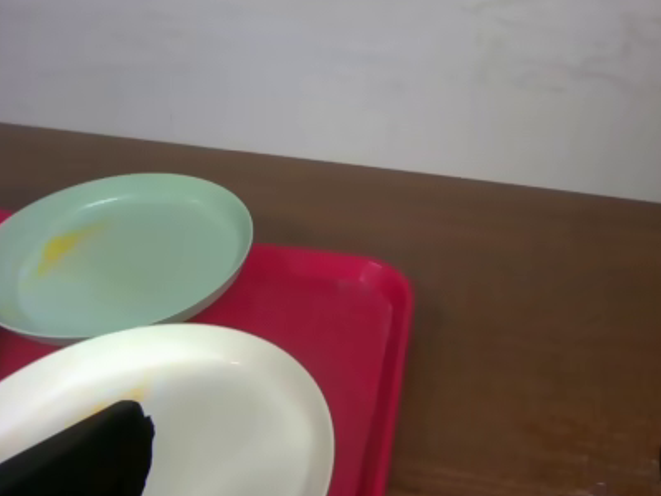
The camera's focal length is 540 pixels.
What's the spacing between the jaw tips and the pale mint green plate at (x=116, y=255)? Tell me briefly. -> Looks like 38 cm.
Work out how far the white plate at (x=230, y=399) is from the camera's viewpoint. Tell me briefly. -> Looks like 31 cm.
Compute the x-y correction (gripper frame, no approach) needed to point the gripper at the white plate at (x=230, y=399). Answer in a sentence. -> To line the gripper up with the white plate at (x=230, y=399) in its own frame, it should move 10 cm to the left and 14 cm down.
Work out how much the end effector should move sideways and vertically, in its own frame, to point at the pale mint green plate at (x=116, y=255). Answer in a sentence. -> The gripper should go 22 cm to the left and 11 cm down.
